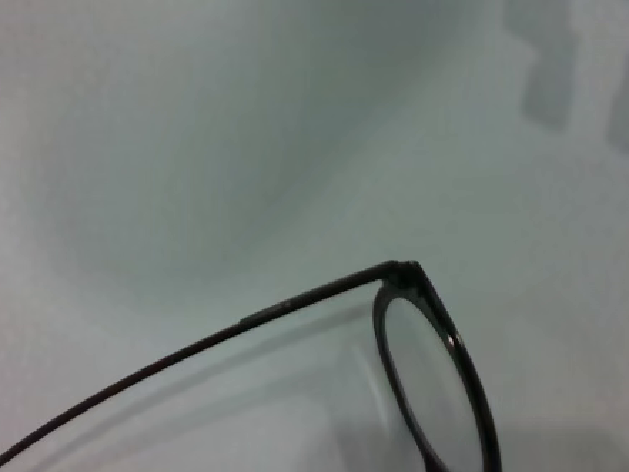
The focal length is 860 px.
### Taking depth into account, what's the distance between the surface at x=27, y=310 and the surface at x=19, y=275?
~1.0 centimeters.

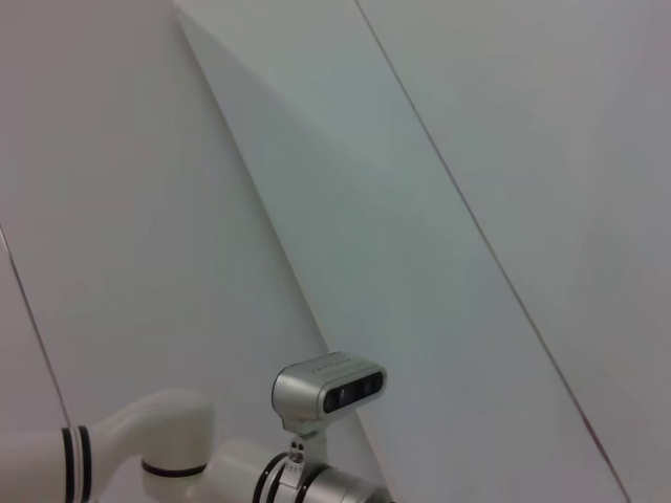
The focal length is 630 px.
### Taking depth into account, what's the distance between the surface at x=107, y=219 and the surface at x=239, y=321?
~23.8 centimeters.

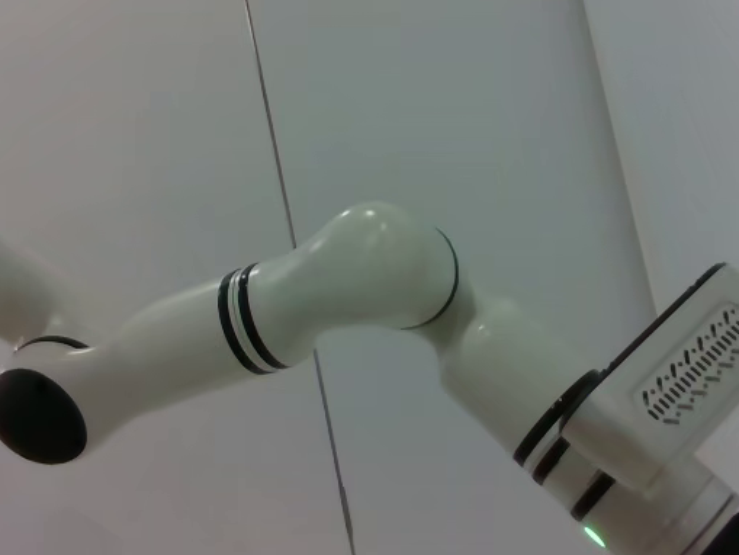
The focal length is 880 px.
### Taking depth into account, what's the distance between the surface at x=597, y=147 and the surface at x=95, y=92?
~53.1 centimeters.

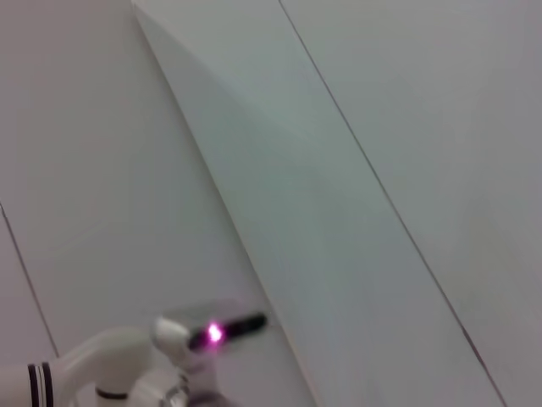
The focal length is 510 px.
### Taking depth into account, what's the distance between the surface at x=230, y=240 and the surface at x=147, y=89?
~32.2 centimeters.

